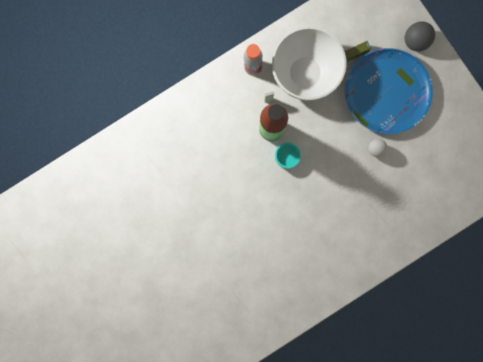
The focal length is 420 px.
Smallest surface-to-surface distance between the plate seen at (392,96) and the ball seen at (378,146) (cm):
1.5
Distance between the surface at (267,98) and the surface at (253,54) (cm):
11.3
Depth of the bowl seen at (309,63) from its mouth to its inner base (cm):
6.6
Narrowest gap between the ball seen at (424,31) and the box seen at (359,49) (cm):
8.0
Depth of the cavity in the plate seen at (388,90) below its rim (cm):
1.5
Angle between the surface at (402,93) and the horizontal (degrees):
0
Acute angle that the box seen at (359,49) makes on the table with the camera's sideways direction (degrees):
25
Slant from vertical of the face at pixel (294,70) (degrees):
89
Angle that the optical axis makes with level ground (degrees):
86
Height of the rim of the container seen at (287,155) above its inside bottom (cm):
2.1
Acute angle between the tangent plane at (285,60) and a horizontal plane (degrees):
43
